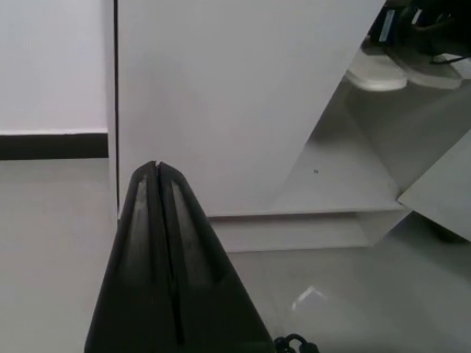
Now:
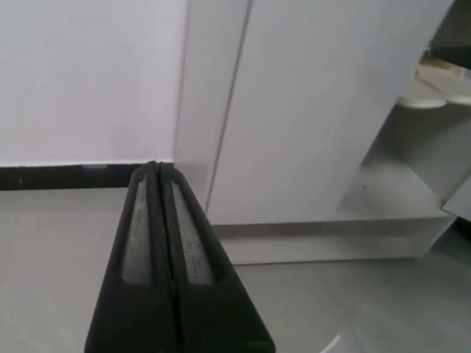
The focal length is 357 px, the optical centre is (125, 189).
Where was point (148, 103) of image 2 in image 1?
[67, 66]
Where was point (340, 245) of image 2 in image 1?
[285, 233]
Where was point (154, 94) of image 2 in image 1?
[74, 56]
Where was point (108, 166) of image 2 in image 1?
[37, 136]
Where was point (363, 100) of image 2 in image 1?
[292, 81]
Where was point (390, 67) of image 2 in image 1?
[326, 39]
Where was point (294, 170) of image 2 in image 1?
[213, 162]
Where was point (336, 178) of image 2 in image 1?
[268, 170]
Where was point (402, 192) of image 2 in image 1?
[358, 178]
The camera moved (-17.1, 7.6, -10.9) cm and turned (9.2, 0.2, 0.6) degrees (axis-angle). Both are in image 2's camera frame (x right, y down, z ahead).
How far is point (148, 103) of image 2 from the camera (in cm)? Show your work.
Match in image 1: (67, 66)
Lens distortion: small
Without the rotation = (67, 66) rotated by (-9.2, -0.2, -0.6) degrees = (67, 128)
Shift in x = 67 - 148 = -81 px
Pixels from centre = 67 - 125 = -58 px
Depth = (focal length × move right - pixels from centre × move ahead) / shift = (357 × (-17.1) - (-58) × (-10.9)) / (-81) = (-6104.7 - 632.2) / (-81) = -6736.9 / (-81) = 83.2 cm
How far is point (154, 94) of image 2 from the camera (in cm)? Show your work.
Match in image 1: (74, 56)
Lens distortion: small
Without the rotation = (74, 56) rotated by (-9.2, -0.2, -0.6) degrees = (74, 119)
Shift in x = 74 - 154 = -80 px
Pixels from centre = 74 - 125 = -51 px
Depth = (focal length × move right - pixels from centre × move ahead) / shift = (357 × (-17.1) - (-51) × (-10.9)) / (-80) = (-6104.7 - 555.9) / (-80) = -6660.6 / (-80) = 83.3 cm
